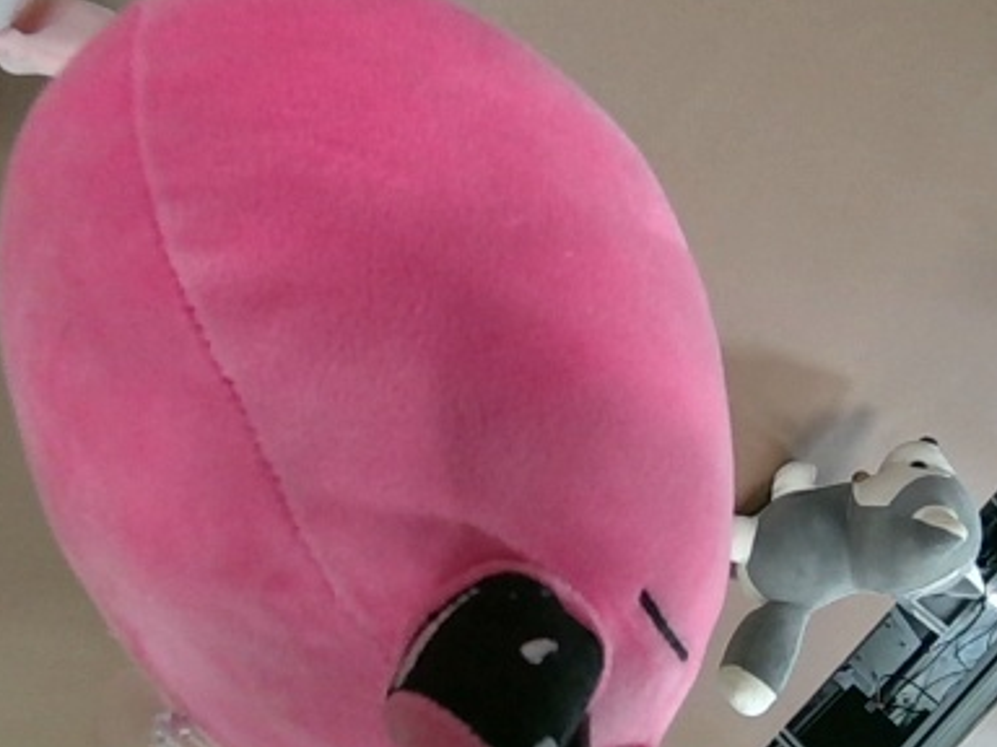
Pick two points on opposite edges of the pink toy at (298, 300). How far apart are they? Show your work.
Actual span ≈ 14.5 cm
Endpoints: (88, 50), (662, 733)
Span in pixels = √((662 − 88)² + (733 − 50)²) = 892 px
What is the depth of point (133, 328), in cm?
15.0
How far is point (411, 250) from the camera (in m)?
0.153
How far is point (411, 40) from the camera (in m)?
0.171
